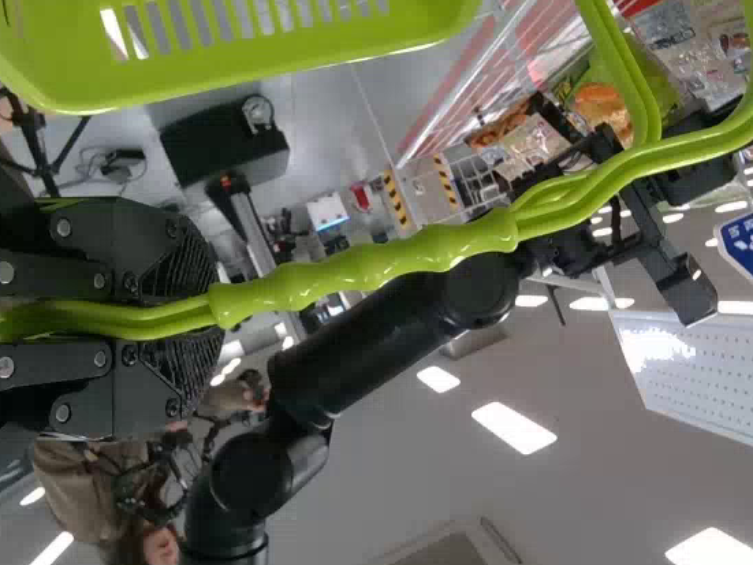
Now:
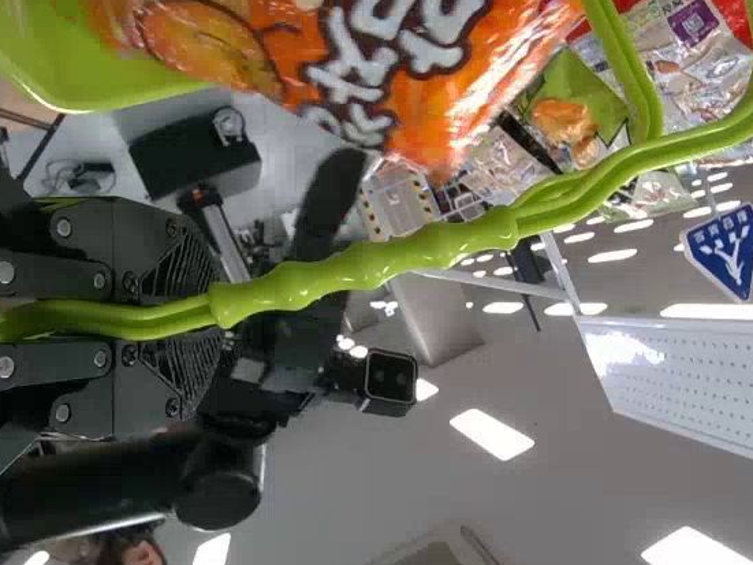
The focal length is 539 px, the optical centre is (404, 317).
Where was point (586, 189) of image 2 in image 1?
moved
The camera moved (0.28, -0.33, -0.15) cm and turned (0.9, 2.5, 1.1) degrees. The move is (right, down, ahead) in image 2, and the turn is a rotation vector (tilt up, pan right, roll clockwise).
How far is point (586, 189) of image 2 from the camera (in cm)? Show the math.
Match in image 1: it moved, so can't triangulate
Depth ≈ 14.4 cm
